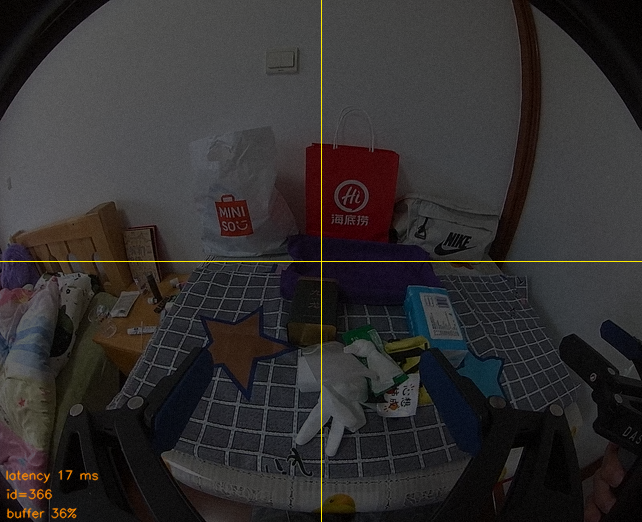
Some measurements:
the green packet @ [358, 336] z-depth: 0.390 m
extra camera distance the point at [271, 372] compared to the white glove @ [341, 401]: 0.078 m
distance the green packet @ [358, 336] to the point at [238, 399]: 0.214 m
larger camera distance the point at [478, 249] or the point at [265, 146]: The point at [478, 249]
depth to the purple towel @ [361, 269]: 0.596 m
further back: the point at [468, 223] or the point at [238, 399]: The point at [468, 223]
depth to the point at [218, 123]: 0.561 m
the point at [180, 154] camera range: 0.607 m
